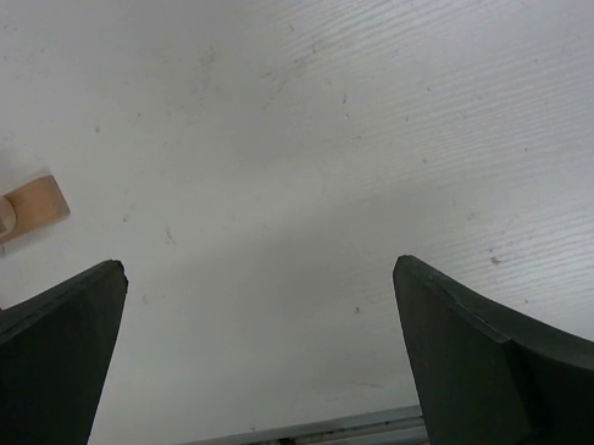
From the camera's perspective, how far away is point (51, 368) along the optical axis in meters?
0.100

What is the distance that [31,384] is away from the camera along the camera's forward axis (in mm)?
91

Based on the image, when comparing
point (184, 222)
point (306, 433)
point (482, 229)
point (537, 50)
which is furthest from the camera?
point (306, 433)

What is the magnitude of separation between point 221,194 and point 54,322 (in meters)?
0.213

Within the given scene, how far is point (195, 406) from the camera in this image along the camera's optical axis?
35.4 cm

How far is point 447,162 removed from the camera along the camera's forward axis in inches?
11.04

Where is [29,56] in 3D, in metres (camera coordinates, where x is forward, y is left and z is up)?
(0.310, 0.179, 0.111)

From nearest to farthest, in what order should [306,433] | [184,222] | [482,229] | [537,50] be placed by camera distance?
[537,50], [482,229], [184,222], [306,433]

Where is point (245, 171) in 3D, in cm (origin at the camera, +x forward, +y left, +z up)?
(30.3, 3.3, 3.2)

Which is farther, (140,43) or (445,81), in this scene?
(140,43)

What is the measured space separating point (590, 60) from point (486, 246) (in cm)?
11.4

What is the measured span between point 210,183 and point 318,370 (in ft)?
0.473

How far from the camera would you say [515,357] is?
7.6 centimetres

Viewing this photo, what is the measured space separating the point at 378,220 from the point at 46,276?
0.805ft

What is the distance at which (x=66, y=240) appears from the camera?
34.0 centimetres

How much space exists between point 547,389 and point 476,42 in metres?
0.238

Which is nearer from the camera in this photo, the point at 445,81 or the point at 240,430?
the point at 445,81

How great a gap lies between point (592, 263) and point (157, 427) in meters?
0.315

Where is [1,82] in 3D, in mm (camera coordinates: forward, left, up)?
(318, 204, 97)

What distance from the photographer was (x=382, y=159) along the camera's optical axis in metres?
0.286

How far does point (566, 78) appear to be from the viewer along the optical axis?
0.849 feet

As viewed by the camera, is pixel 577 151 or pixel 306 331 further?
pixel 306 331

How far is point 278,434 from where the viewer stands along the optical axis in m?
0.347
